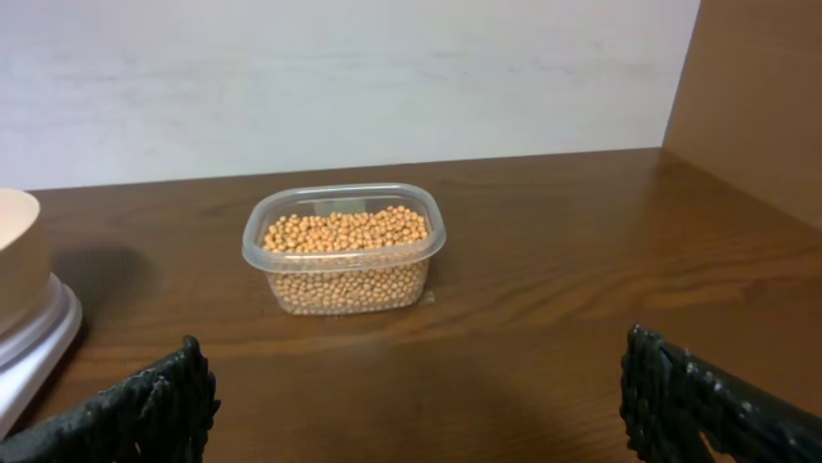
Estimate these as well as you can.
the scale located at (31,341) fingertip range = 32 centimetres
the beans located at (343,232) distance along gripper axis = 26 centimetres
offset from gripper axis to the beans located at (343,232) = 6 centimetres to the left, 8 centimetres down
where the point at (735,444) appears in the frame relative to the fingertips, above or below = below
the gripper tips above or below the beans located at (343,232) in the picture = below
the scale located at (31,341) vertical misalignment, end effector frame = 12 centimetres down
